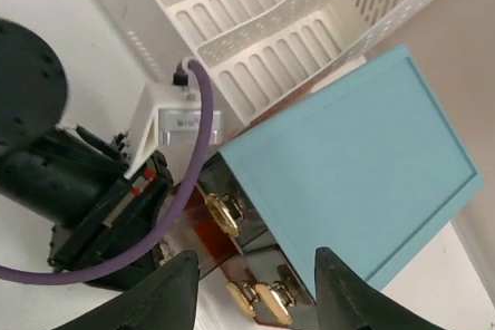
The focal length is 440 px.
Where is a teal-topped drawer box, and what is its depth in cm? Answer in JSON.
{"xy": [362, 168], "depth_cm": 36.9}
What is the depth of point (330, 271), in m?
0.120
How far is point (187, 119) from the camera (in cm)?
27.5
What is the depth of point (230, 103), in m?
0.390
